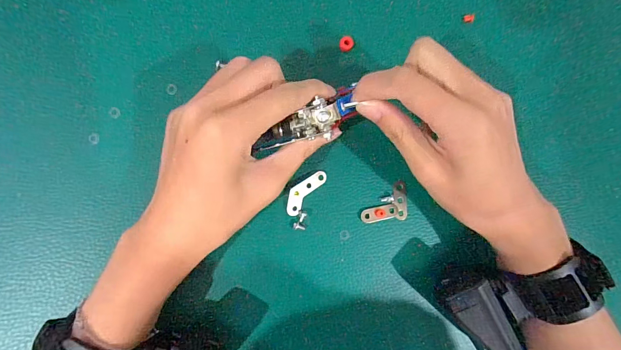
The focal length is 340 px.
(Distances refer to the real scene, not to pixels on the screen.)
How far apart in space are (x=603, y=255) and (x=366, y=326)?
835mm

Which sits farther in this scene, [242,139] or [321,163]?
[321,163]

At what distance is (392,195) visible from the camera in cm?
25.6

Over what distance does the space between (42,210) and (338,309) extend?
17.20 inches

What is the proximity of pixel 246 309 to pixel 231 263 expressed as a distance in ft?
0.115

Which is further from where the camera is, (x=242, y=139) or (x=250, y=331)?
(x=250, y=331)

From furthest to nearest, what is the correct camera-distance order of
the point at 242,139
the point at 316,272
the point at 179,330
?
the point at 316,272, the point at 179,330, the point at 242,139

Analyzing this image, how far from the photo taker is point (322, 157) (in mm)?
251

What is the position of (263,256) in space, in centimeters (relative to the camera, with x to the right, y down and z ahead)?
(-3.4, 6.0, 24.7)

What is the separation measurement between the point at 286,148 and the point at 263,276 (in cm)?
10.5

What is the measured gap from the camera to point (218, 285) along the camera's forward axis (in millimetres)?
236

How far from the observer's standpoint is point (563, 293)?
0.208 meters

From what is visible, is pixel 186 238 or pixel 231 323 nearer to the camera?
pixel 186 238

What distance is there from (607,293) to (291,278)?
35.71 inches

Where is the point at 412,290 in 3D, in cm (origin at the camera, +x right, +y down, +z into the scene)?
(7.8, 8.8, 25.6)

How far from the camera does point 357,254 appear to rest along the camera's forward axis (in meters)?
0.258

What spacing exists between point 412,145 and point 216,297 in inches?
6.56

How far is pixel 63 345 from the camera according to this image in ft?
0.560

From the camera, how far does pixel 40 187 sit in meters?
0.446

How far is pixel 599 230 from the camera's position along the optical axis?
0.824 metres

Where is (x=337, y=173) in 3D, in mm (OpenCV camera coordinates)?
(20, -1, 255)

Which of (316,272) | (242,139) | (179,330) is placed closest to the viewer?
(242,139)

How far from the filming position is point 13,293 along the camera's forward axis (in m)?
0.440
